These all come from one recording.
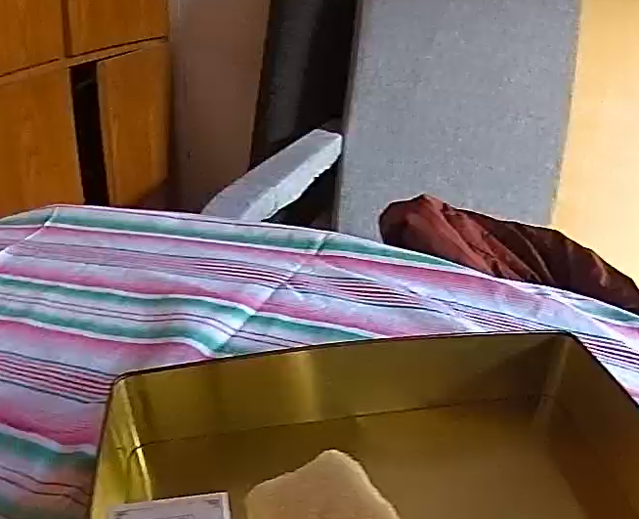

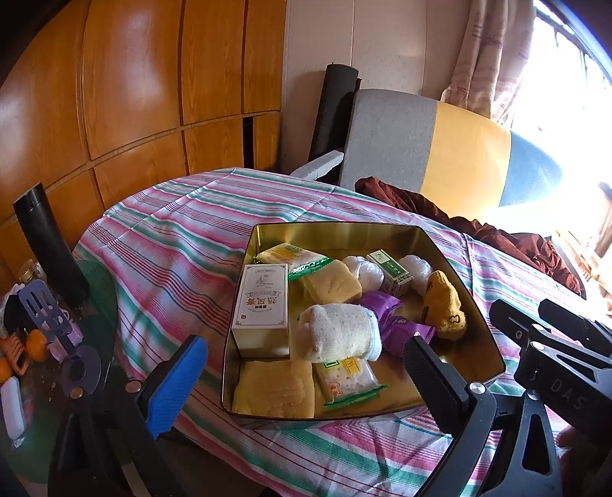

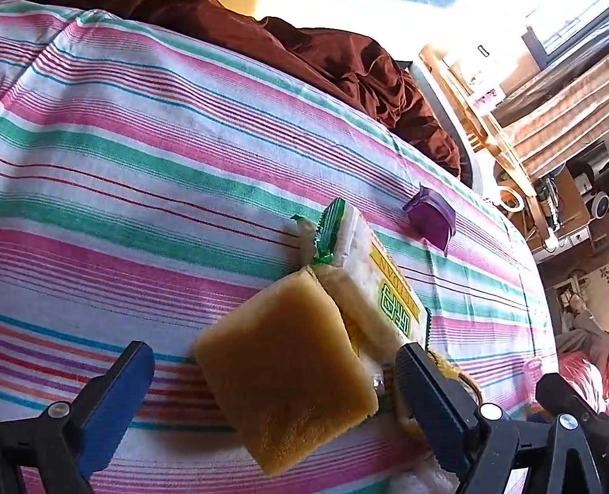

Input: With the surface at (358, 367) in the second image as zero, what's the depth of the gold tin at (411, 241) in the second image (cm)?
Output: Behind the surface at (358, 367) in the second image, at a greater camera distance, sits the gold tin at (411, 241) in the second image, by 17.2 cm.
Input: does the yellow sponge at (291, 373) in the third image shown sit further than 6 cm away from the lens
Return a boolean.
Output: true
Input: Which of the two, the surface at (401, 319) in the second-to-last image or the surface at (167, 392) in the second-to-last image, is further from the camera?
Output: Out of the surface at (401, 319) in the second-to-last image and the surface at (167, 392) in the second-to-last image, the one further from the camera is the surface at (401, 319) in the second-to-last image.
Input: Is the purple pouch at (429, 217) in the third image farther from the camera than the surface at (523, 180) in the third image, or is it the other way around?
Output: Of the two, the purple pouch at (429, 217) in the third image and the surface at (523, 180) in the third image, the farther is the surface at (523, 180) in the third image.
